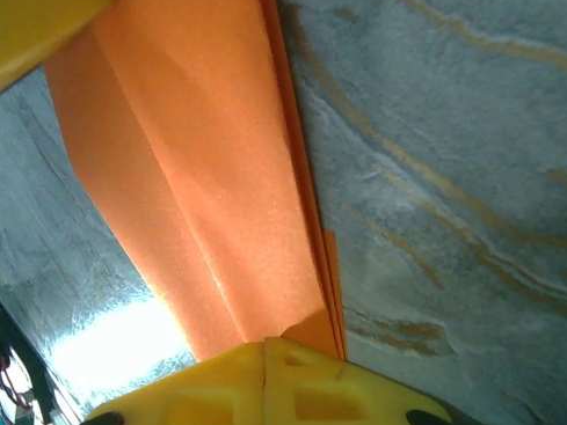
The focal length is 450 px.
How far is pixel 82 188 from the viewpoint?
14.2 cm

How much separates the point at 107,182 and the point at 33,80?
0.053 metres

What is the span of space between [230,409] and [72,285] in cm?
14.4

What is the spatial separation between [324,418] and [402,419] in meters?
0.016

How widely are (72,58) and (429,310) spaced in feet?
0.316

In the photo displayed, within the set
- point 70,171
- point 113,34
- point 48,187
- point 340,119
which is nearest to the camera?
point 340,119

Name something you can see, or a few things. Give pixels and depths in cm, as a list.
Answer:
- layered paper [201,122]: 8.1 cm

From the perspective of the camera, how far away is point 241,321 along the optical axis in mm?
97

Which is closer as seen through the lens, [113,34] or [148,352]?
[113,34]

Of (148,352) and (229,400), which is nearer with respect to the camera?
(229,400)

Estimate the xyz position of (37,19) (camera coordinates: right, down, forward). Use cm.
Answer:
(-4.0, -3.1, 6.9)

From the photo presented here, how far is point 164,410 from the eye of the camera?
0.223ft

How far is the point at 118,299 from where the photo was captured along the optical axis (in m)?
0.154

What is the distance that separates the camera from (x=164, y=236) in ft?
0.364

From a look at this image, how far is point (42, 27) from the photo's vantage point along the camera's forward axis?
70 millimetres

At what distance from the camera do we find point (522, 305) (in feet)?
0.181

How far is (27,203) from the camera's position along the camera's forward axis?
19.8cm

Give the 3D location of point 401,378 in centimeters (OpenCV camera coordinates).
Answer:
(1.9, 2.6, 7.3)
